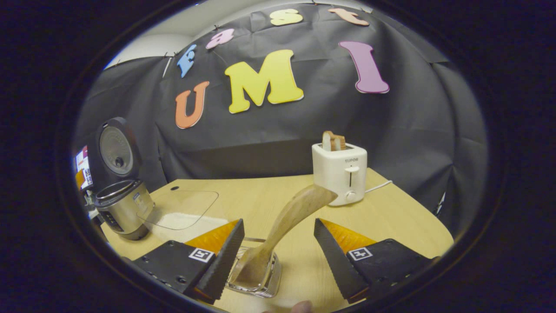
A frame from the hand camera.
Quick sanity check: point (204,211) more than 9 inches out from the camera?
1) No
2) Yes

2

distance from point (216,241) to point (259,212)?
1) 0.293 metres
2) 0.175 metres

1

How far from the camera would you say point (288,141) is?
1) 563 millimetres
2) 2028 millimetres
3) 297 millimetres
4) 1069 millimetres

1

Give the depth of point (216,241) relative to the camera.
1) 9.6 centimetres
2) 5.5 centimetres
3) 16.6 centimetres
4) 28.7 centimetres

1

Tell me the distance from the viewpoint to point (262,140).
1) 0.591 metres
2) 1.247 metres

1

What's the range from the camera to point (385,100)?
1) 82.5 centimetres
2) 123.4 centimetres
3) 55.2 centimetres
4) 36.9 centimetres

4

